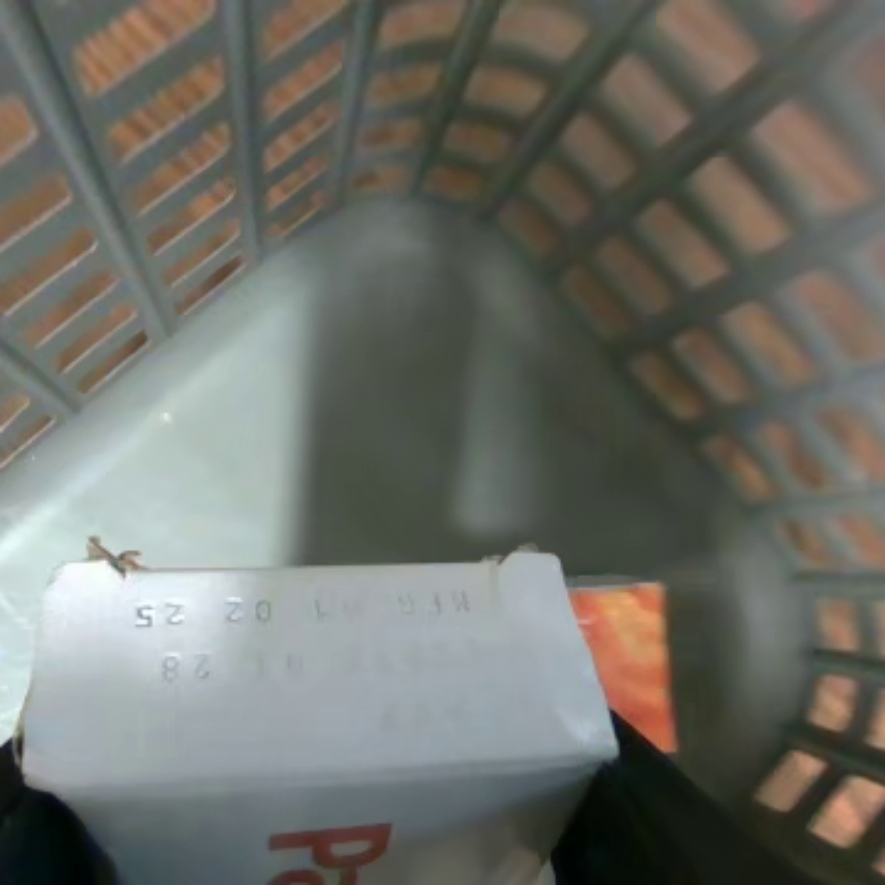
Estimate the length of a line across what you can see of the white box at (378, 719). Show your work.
True size ≈ 5.1 cm
Edges: (25, 719), (608, 719)
Size in pixels = 608 − 25 = 583 px
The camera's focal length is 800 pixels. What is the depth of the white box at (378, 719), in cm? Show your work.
Depth = focal length × true size ÷ size in pixels = 800 × 5.1 ÷ 583 = 7.0 cm
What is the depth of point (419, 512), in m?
0.261
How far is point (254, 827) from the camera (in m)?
0.069
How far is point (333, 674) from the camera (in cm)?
7.0
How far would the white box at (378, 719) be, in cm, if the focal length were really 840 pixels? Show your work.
Depth = focal length × true size ÷ size in pixels = 840 × 5.1 ÷ 583 = 7.3 cm
